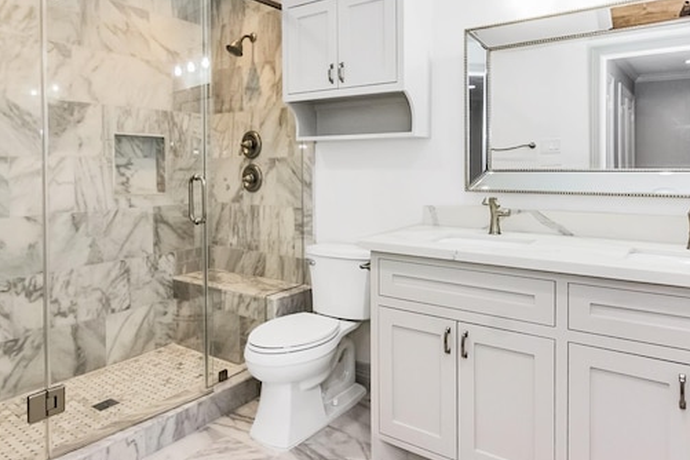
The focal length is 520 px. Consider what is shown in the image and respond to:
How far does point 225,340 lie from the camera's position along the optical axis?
114 inches

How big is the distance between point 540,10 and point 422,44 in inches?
20.7

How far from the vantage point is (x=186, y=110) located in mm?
3040

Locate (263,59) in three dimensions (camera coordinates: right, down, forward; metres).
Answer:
(-0.48, -1.01, 3.09)

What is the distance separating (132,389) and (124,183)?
1152 mm

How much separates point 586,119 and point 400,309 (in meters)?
1.07

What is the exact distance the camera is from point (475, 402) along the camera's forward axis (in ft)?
5.92

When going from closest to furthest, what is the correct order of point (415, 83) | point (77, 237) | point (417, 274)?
1. point (417, 274)
2. point (415, 83)
3. point (77, 237)

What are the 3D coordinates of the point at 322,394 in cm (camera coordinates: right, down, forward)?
(-11, 81, 255)

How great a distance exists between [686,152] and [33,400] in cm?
271

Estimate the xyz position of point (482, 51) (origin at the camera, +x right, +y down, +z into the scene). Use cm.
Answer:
(62, -80, 231)

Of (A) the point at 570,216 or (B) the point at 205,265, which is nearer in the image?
(A) the point at 570,216

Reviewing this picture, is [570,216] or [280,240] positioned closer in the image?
[570,216]

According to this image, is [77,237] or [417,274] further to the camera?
[77,237]

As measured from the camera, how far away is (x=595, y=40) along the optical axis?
2.02m

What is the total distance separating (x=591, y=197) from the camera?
6.79 ft

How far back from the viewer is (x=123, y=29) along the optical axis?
2993 millimetres

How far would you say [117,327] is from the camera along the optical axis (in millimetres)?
3045

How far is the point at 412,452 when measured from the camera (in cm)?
202

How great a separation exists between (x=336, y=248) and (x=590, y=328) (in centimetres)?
132

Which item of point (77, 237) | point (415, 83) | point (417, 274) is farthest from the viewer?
point (77, 237)

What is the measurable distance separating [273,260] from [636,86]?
2.09 m

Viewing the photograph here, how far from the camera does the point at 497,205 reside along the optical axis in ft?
7.28
